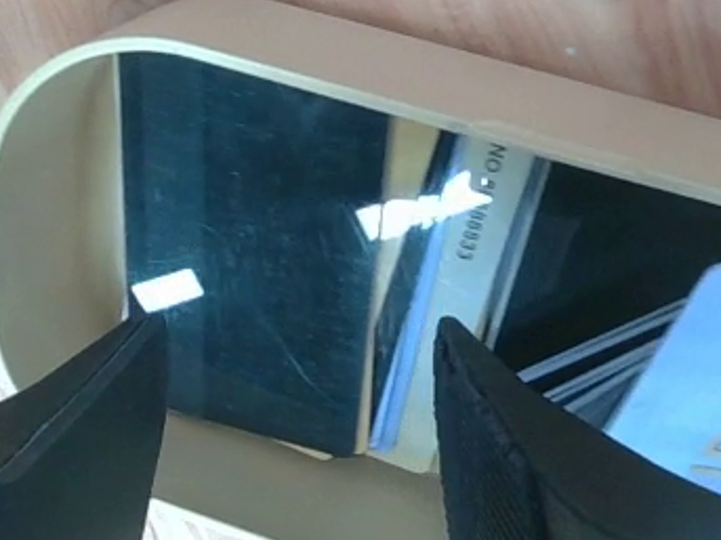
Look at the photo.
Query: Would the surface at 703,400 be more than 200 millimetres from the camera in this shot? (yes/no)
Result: no
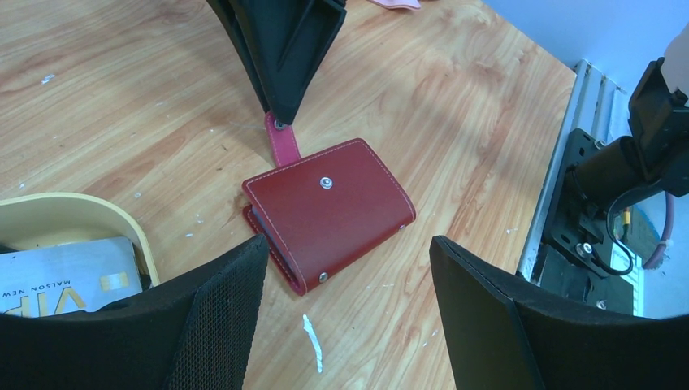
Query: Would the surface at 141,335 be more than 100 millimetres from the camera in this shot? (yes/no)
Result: no
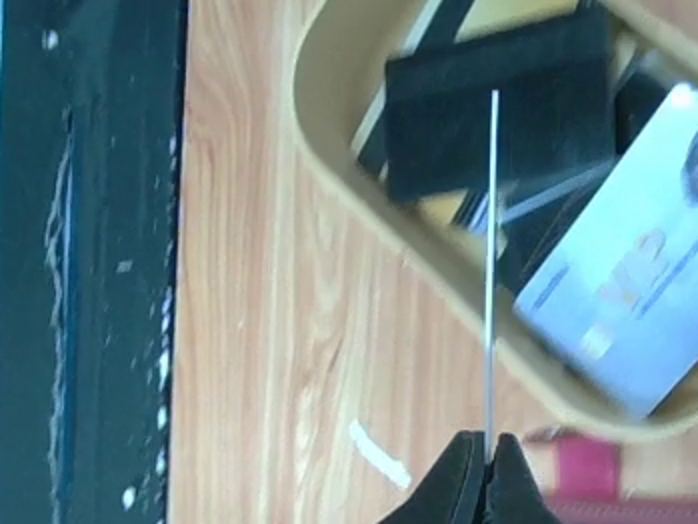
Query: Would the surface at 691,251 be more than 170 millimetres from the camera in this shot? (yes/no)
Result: yes
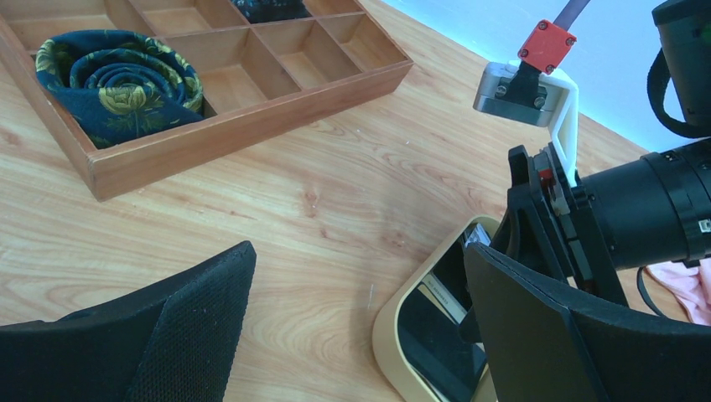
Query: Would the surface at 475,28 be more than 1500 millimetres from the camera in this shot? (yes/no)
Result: no
